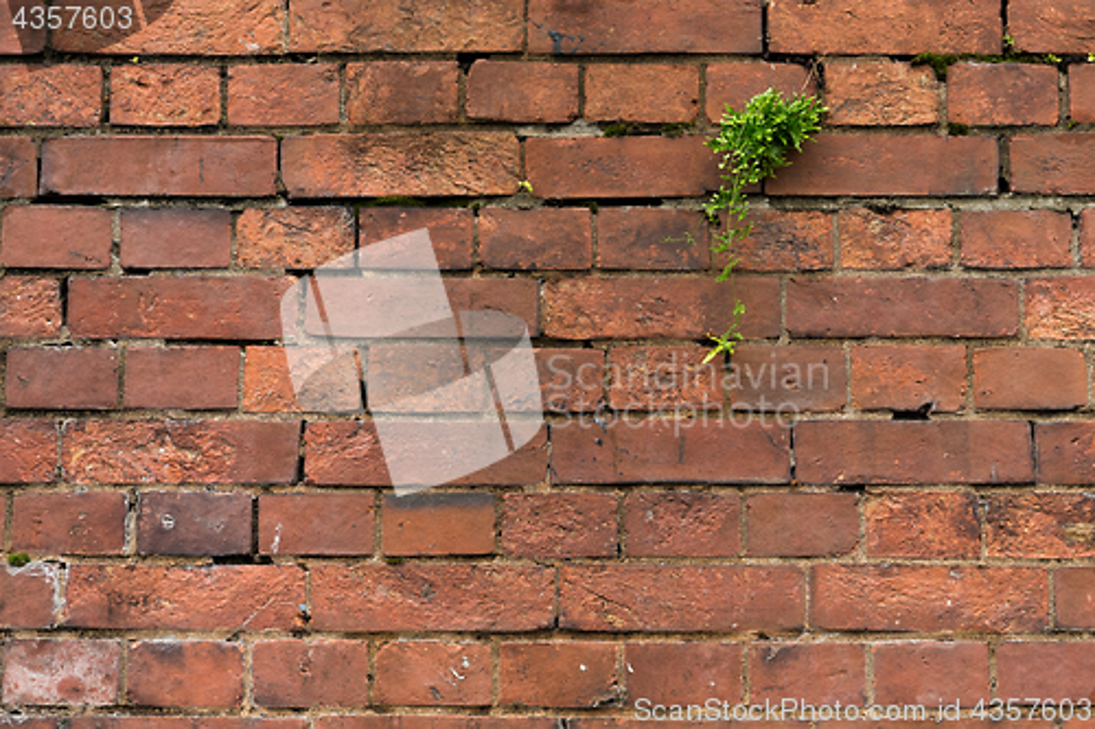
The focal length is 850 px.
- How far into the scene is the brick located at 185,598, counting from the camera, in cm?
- Around 79.9cm.
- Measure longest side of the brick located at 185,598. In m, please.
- Around 0.222m.
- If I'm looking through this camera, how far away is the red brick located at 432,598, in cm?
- Around 79.7cm.
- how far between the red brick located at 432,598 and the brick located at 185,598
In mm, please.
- Around 232mm.
